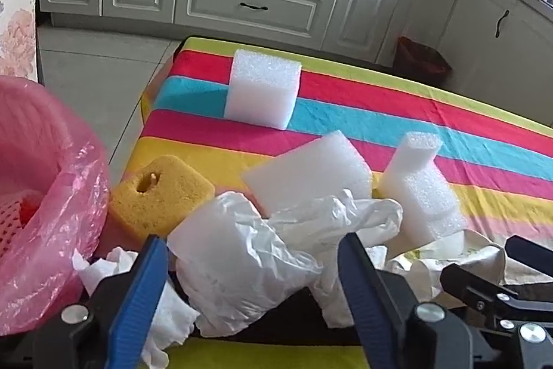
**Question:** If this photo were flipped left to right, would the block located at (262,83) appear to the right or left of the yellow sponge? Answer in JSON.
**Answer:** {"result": "left"}

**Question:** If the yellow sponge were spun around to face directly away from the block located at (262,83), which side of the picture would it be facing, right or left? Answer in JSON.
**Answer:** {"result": "left"}

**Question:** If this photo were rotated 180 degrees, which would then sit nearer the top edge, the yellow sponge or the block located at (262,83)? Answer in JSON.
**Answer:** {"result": "the yellow sponge"}

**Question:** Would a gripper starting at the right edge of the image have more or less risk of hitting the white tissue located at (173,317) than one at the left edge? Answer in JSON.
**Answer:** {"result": "less"}

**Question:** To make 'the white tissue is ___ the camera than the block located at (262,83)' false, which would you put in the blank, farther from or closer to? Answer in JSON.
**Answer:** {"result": "farther from"}

